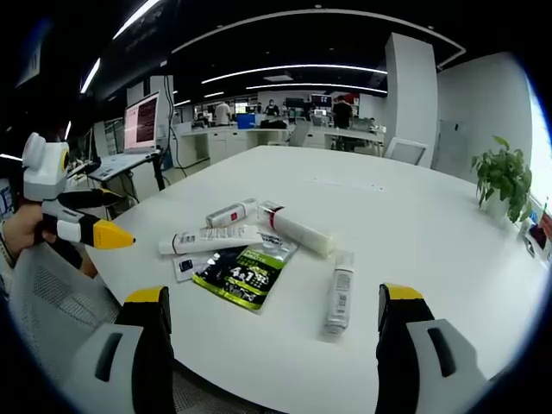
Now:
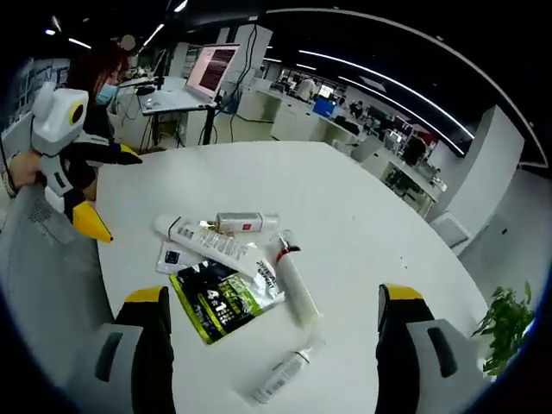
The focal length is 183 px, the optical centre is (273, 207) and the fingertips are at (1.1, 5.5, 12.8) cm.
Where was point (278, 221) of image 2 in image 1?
[256, 202]
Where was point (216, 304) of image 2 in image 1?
[244, 276]
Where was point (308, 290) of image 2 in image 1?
[309, 227]
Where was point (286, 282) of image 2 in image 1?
[289, 235]
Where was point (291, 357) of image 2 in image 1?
[334, 276]
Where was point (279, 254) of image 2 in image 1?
[271, 220]
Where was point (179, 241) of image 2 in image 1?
[186, 250]
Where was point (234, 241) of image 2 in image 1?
[230, 228]
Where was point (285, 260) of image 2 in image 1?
[277, 219]
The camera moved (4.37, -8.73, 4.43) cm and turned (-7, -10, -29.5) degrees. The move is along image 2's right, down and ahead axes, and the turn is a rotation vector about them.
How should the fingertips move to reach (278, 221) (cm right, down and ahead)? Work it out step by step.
Same point in image 1: (256, 202)
Lens distortion: small
With the camera's turn undone = (256, 202) rotated by (7, 10, 29.5) degrees = (297, 181)
Shift in y = 181 - 221 = -40 px
Pixels from centre = 181 - 207 = -26 px
Depth = (focal length * move down - pixels from centre * move ahead) / shift = (183 * (-8.73) - (-26) * 4.43) / (-40) = (-1597.59 - (-115.18)) / (-40) = -1482.41 / (-40) = 37.1 cm
Right of the camera = (x - centre x) * depth / focal length = (278 - 273) * 37.1 / 183 = 1.0 cm
Down from the camera = (y - centre y) * depth / focal length = (221 - 207) * 37.1 / 183 = 2.8 cm
From the fingertips = (right, down, depth) - fingertips = (1.0, 2.8, 37.1) - (1.1, 5.5, 12.8) = (-0.1, -2.7, 24.3) cm
Would closing now pinch that exact spot? no
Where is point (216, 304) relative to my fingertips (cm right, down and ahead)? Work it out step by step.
Same point in image 1: (244, 276)
Lens distortion: too large to triangulate
Depth ≈ 21.8 cm
Right of the camera ≈ -7.9 cm
Down from the camera ≈ 13.3 cm
From the fingertips = (right, down, depth) - fingertips = (-7.9, 13.3, 21.8) - (1.1, 5.5, 12.8) = (-9.0, 7.8, 9.0) cm
Would closing now pinch that exact spot? no
